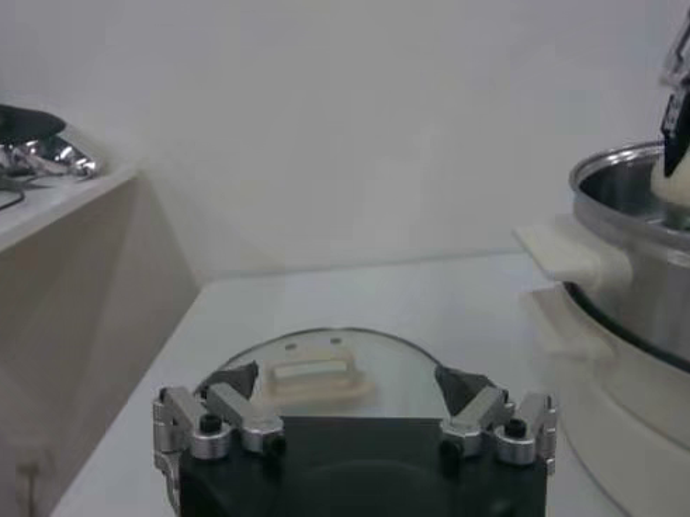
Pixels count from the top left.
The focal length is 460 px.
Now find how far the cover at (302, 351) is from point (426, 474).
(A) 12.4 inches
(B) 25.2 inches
(A) 12.4 inches

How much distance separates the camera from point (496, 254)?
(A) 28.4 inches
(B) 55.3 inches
(A) 28.4 inches

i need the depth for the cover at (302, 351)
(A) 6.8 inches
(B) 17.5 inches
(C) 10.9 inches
(B) 17.5 inches

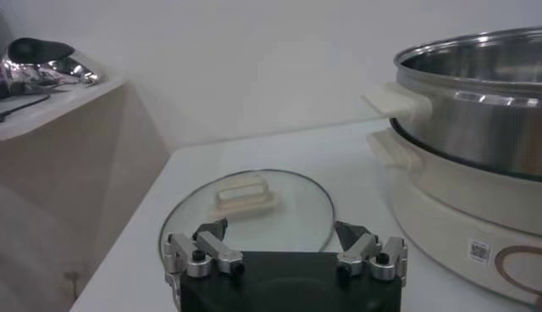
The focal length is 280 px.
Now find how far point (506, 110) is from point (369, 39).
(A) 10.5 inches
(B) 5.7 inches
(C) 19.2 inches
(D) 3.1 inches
(C) 19.2 inches

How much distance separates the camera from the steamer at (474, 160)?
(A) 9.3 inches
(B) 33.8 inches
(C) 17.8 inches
(A) 9.3 inches

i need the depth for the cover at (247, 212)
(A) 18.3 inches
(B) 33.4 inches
(A) 18.3 inches

